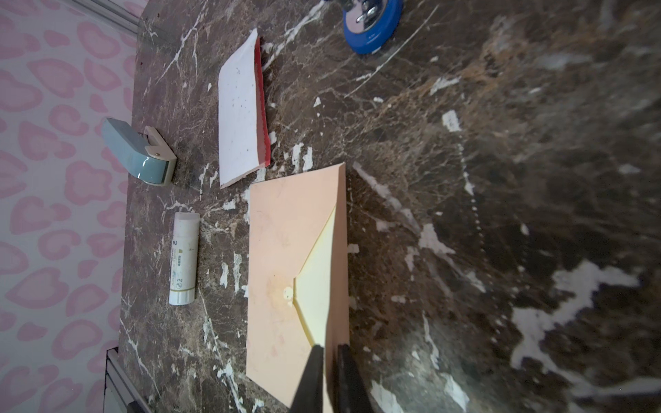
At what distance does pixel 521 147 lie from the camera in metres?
0.10

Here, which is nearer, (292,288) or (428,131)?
(428,131)

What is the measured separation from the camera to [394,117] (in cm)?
13.4

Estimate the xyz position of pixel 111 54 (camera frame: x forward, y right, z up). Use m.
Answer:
(0.553, -0.521, 0.343)

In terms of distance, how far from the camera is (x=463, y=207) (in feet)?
0.36

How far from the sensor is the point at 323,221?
15.7 centimetres

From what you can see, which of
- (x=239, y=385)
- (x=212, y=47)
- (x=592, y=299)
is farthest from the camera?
(x=212, y=47)

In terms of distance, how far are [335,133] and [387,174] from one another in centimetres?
4.9

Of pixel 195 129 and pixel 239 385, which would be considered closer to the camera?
pixel 239 385

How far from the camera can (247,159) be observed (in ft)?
0.66

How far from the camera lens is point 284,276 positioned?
0.18 meters

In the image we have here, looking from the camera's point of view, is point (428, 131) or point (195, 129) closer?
point (428, 131)

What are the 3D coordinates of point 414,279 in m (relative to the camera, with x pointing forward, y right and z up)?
(0.122, 0.045, -0.036)

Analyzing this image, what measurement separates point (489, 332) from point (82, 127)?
0.77m

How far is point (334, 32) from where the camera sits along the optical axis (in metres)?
0.17

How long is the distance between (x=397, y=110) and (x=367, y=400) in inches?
4.99

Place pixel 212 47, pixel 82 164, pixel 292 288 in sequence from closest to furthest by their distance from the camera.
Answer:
pixel 292 288 < pixel 212 47 < pixel 82 164

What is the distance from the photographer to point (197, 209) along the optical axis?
0.937 ft

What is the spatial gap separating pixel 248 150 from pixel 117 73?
62.8 centimetres

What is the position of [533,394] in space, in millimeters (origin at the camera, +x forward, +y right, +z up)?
(92, 81, -70)

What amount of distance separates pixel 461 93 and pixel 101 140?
0.73 metres

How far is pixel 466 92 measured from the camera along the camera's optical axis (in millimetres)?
112

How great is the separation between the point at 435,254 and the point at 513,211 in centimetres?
3.7
